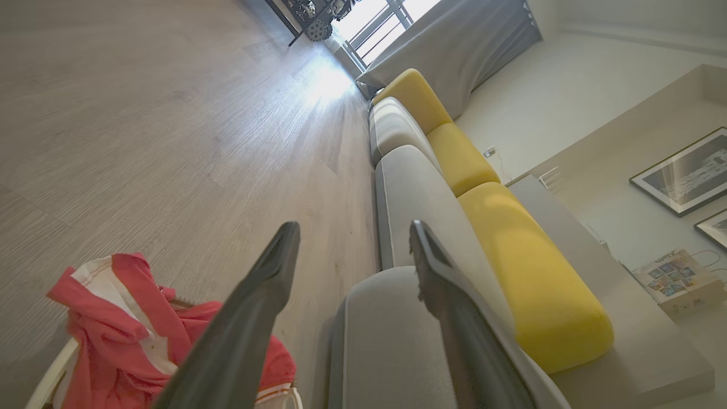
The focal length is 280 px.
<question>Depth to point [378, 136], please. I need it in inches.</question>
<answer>Approx. 82.6in.</answer>
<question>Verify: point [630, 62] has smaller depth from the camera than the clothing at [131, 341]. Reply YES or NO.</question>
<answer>NO.</answer>
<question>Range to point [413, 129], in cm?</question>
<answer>Approx. 213.5cm.</answer>
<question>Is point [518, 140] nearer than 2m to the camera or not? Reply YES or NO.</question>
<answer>NO.</answer>
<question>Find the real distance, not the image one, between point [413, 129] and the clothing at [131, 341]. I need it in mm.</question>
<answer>Approx. 2068mm.</answer>
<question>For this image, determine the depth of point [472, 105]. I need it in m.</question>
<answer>Approx. 3.515m.</answer>
